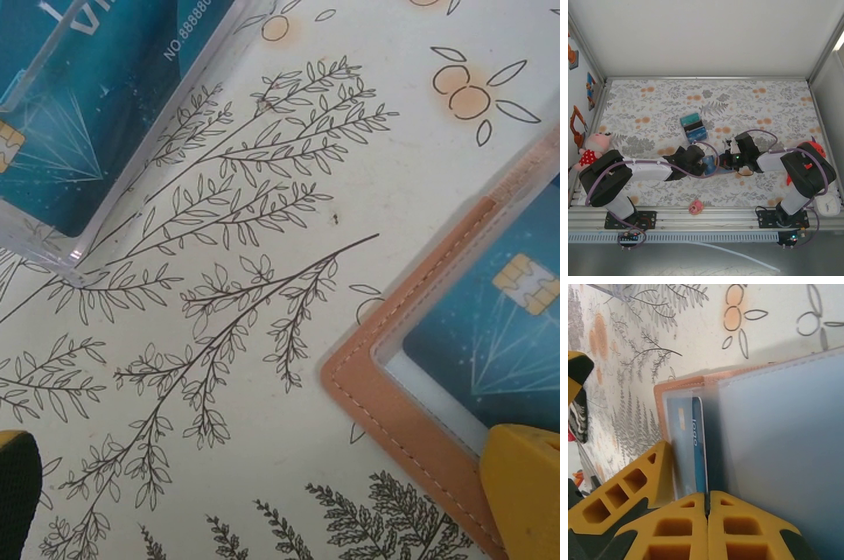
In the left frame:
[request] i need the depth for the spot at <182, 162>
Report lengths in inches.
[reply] 5.1 inches
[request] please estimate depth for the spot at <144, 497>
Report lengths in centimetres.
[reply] 11.3 centimetres
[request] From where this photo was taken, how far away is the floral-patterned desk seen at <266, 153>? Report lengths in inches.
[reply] 5.0 inches
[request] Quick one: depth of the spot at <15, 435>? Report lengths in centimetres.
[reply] 8.5 centimetres
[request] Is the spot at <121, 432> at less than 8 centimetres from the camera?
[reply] nope
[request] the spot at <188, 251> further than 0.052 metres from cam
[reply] yep
